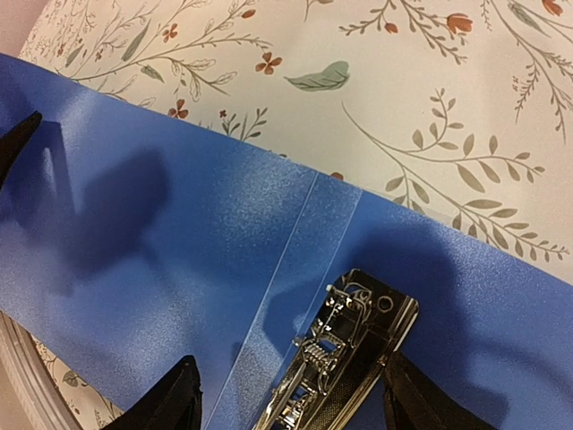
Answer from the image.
### Relative to the blue cover at column 162, row 239, is steering to the right a move away from or toward it?
a. away from
b. toward
a. away from

### Hit the blue cover at column 162, row 239 from its left side, as seen in the image: would it move toward the picture's middle?
a. yes
b. no
a. yes

